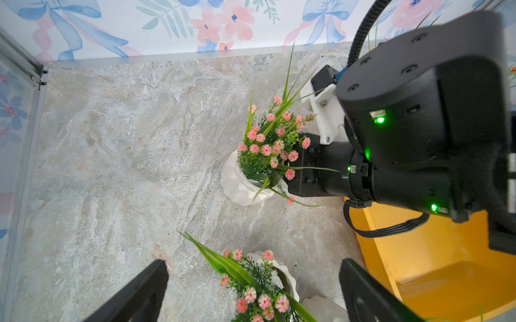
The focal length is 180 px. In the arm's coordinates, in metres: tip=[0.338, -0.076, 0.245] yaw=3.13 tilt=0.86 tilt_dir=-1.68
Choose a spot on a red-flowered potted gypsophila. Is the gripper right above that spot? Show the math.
Red-flowered potted gypsophila: at (266, 302)
Spot straight below the gripper: (243, 253)
Gap right in the image ≈ 0.019 m
Gap up in the image ≈ -0.035 m
Image right, in the arm's axes = (cos(yaw), sin(yaw)) = (cos(3.13), sin(3.13)) = (-1.000, 0.012)
Image up, in the arm's axes = (-sin(yaw), cos(yaw)) = (-0.012, -1.000)
Move = gap right · image right + gap up · image up = 0.019 · (-1.000, 0.012) + (-0.035) · (-0.012, -1.000) = (-0.019, 0.035) m
New position = tip + move = (0.338, -0.076) + (-0.019, 0.035) = (0.319, -0.041) m
Length of the move = √((-0.019)² + 0.035²) = 0.040 m
Lined up (within 0.02 m)? 0.040 ≥ 0.02, so no
